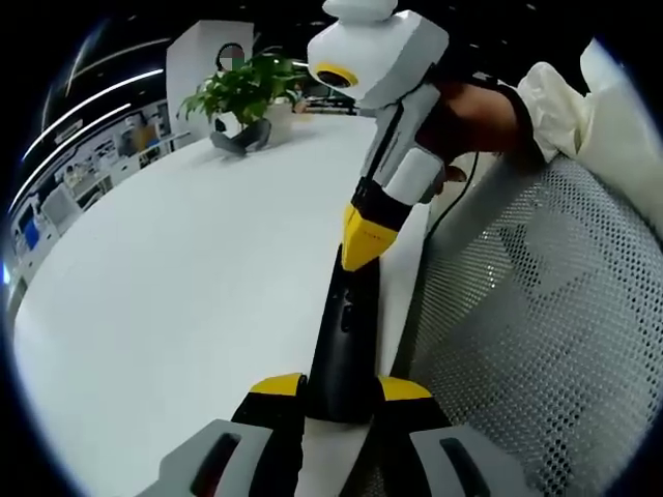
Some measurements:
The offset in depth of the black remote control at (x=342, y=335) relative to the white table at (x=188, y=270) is -55 mm.
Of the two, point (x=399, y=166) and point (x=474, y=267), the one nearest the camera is point (x=399, y=166).
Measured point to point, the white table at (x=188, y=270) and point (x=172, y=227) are 119 mm apart.
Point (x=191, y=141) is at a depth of 1969 mm.
